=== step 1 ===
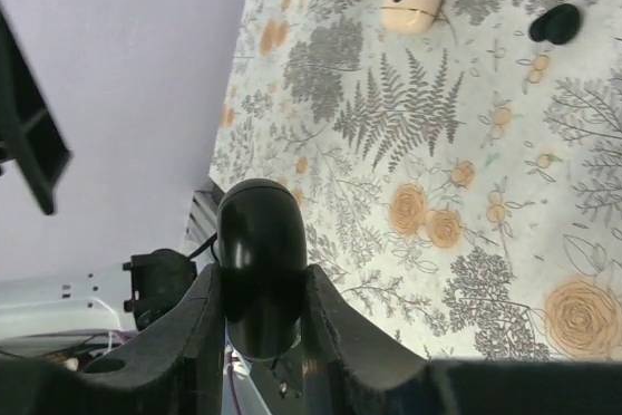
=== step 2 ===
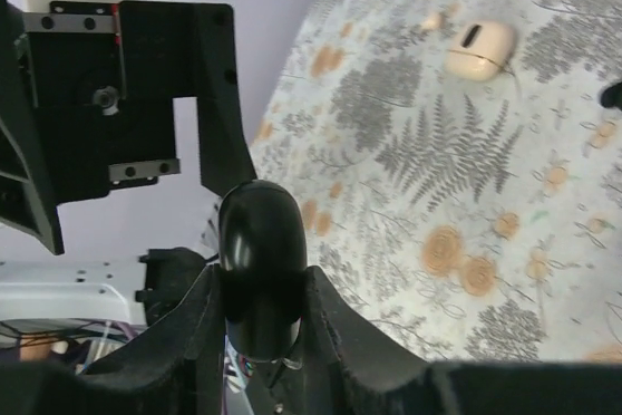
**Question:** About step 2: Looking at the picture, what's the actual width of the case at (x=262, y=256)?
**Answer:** 2.2 cm

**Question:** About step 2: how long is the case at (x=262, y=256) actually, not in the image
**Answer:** 5.3 cm

